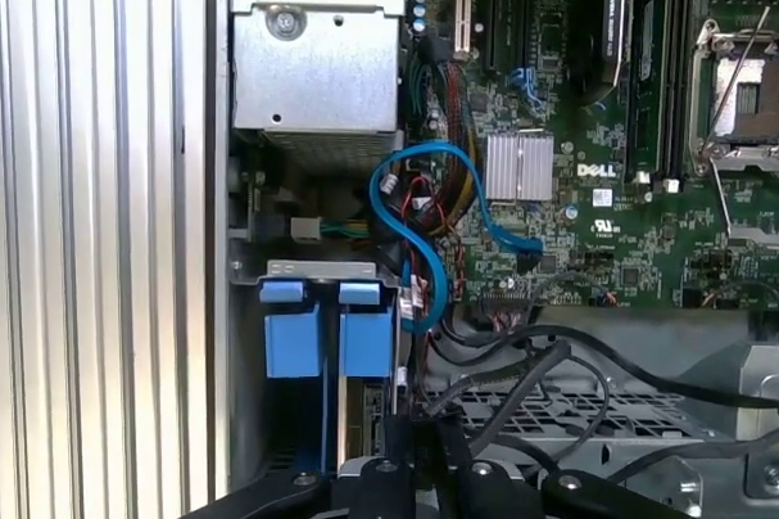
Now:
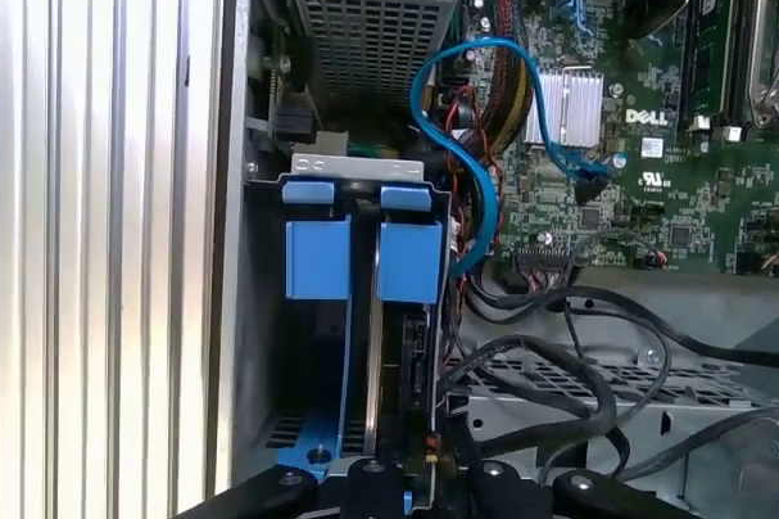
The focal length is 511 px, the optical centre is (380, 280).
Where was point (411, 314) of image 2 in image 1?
[370, 383]
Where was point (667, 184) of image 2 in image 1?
[617, 230]
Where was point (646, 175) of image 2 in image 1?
[597, 222]
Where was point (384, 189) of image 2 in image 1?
[342, 287]
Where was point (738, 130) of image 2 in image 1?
[676, 182]
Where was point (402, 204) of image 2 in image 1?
[356, 301]
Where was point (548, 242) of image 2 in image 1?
[511, 286]
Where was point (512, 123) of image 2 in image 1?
[463, 202]
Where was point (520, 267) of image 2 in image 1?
[485, 310]
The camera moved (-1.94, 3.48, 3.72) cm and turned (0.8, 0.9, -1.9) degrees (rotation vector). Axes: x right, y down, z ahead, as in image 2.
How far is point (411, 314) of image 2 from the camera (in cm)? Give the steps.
Same point in image 1: (370, 383)
Lens distortion: small
Corrected for the turn = (370, 383) rotated by (-0.8, -0.9, 1.9) degrees = (358, 390)
Shift in y = 390 - 314 = 76 px
Pixels from centre = 390 - 280 = 110 px
Depth = (focal length · move down - pixels from centre · move ahead) / shift = (511 · 3.48 - 110 · 3.72) / 76 = (1778.28 - 409.2) / 76 = 1369.08 / 76 = 18.0 cm
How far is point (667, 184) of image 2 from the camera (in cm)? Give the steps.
Same point in image 1: (617, 230)
Lens distortion: small
Corrected for the turn = (617, 230) rotated by (-0.8, -0.9, 1.9) degrees = (608, 245)
Shift in y = 245 - 184 = 61 px
Pixels from centre = 245 - 280 = -35 px
Depth = (focal length · move down - pixels from centre · move ahead) / shift = (511 · 3.48 - (-35) · 3.72) / 61 = (1778.28 - (-130.2)) / 61 = 1908.48 / 61 = 31.3 cm
